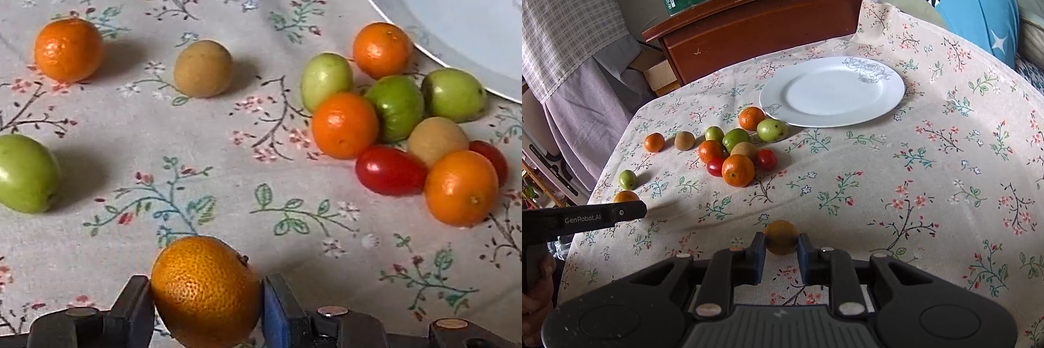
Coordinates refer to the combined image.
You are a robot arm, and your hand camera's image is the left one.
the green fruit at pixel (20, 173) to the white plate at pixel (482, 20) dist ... 317 mm.
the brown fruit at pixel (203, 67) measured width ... 27 mm.
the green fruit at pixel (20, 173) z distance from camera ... 193 mm.
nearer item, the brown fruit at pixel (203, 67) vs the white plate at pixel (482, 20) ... The brown fruit.
